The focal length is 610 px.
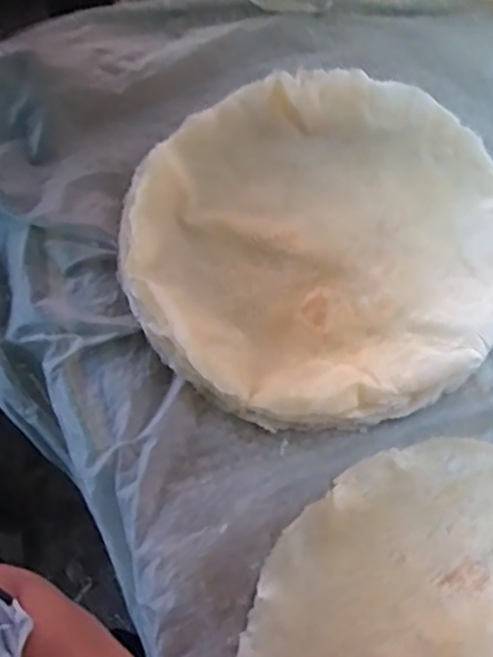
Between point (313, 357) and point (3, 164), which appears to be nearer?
point (313, 357)

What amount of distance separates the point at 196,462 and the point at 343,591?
14.7cm

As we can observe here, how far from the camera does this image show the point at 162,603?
0.44 metres

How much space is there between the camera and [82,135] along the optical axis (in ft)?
2.12

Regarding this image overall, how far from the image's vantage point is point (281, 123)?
609 millimetres

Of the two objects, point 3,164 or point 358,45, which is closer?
point 3,164

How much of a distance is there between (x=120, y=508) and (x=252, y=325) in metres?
0.18

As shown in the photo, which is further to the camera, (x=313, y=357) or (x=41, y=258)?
(x=41, y=258)

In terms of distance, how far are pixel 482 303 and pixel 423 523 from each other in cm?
18.7

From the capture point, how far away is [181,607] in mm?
434

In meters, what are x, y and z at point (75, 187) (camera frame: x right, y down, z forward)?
(-0.171, -0.141, 0.613)

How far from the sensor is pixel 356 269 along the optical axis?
54.5cm

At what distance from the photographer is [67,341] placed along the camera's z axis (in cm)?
55.2

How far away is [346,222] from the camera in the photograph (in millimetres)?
568

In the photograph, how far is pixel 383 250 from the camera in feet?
1.80

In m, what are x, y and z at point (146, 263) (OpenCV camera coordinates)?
(-0.088, -0.058, 0.537)

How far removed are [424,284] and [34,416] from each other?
38.5cm

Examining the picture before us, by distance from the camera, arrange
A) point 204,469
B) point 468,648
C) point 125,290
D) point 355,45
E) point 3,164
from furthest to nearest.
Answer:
point 355,45 → point 3,164 → point 125,290 → point 204,469 → point 468,648

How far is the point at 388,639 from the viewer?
0.42 m

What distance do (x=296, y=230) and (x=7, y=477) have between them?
0.96 metres

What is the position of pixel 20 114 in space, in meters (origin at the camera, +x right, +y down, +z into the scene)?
(-0.238, -0.226, 0.648)

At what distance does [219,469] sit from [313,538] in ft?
0.30

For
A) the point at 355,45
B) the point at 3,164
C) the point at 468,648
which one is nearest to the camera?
the point at 468,648
